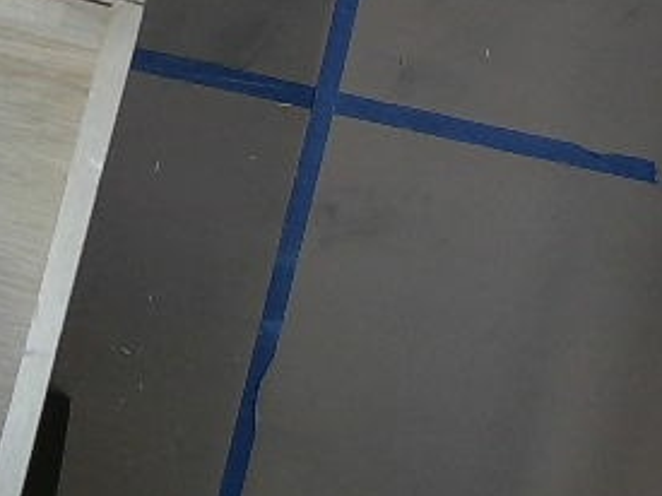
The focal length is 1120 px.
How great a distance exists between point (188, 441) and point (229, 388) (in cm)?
3.1

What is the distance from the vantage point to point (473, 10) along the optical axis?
0.498 metres

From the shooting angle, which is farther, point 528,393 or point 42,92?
point 528,393

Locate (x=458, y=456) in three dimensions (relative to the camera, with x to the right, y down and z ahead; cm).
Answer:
(5.7, 9.5, 53.1)

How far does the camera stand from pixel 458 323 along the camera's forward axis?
0.521 metres

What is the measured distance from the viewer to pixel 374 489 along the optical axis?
527mm

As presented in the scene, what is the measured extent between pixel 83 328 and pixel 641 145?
0.859 ft

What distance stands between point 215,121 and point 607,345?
20.6 centimetres

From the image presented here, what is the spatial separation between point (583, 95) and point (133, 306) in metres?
0.220

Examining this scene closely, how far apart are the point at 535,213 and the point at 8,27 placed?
0.268 metres

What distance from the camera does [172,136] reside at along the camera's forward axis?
0.483 metres

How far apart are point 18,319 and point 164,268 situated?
13.1cm

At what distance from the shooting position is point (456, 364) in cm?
52.4

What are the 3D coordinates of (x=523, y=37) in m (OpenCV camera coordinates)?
(0.084, -0.093, 0.504)

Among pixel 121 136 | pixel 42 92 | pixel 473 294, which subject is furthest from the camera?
pixel 473 294

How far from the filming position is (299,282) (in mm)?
504

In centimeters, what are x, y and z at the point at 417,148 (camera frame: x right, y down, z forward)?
(3.8, -4.4, 50.4)

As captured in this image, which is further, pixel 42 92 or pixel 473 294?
pixel 473 294

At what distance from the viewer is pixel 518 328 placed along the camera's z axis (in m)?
0.526

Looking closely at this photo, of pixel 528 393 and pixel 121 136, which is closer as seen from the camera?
pixel 121 136

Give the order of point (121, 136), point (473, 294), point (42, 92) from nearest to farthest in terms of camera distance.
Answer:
point (42, 92)
point (121, 136)
point (473, 294)

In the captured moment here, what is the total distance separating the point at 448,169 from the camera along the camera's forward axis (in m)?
0.508

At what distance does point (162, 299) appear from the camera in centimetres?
49.4
